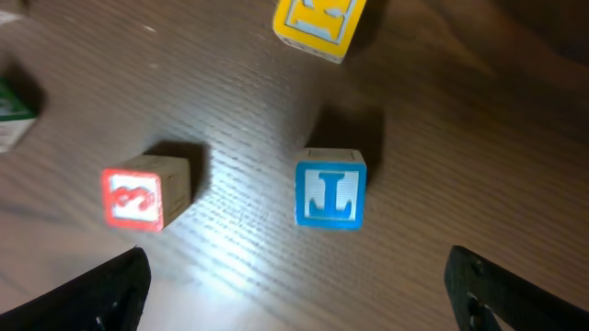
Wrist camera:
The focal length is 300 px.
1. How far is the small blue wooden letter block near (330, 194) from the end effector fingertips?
approx. 0.043 m
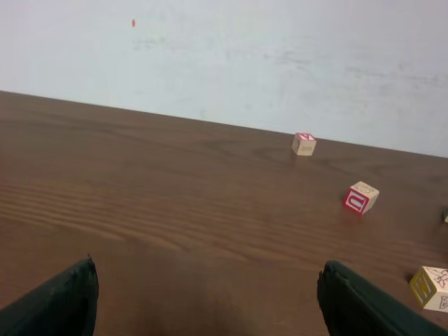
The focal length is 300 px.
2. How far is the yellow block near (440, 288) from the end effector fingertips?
approx. 0.292 m
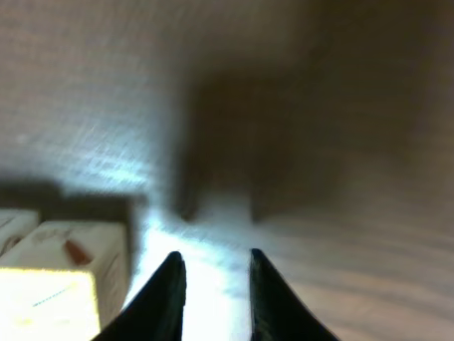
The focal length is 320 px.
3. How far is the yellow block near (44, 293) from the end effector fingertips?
approx. 0.045 m
